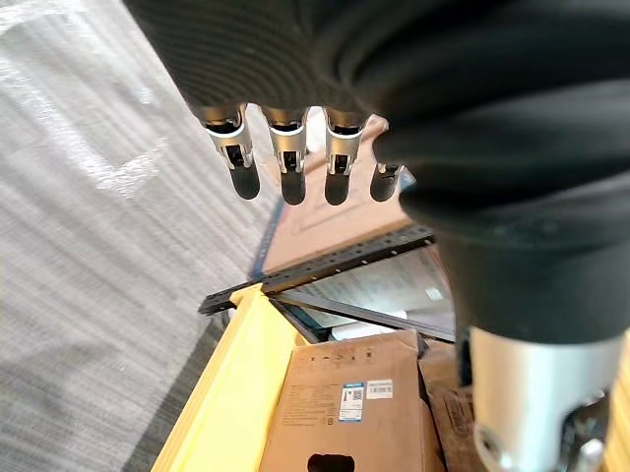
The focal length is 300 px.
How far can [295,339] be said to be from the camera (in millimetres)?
686

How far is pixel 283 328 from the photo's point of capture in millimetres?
664

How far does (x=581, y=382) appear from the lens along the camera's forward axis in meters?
0.048

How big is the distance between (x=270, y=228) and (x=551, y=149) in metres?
0.996

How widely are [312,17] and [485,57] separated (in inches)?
1.16

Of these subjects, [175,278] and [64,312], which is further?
[175,278]

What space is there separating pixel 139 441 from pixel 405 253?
576mm

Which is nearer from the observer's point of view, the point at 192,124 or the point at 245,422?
the point at 245,422

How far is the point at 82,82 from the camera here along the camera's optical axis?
65.0 cm

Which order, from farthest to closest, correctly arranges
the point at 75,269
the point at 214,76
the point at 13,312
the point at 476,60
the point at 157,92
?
1. the point at 157,92
2. the point at 75,269
3. the point at 13,312
4. the point at 214,76
5. the point at 476,60

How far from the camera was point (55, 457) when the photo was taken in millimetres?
439

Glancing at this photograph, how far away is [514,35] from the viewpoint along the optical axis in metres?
0.040

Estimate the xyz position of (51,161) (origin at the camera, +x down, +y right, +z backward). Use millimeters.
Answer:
(-157, -511, -554)

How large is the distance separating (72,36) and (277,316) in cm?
78.2

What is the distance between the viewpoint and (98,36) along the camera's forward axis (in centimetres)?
71.8

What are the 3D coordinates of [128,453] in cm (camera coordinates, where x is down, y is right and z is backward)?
(36.1, -34.0, -51.3)

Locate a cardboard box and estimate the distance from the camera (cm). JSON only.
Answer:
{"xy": [354, 412], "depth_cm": 47.9}

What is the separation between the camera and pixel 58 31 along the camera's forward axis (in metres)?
0.639
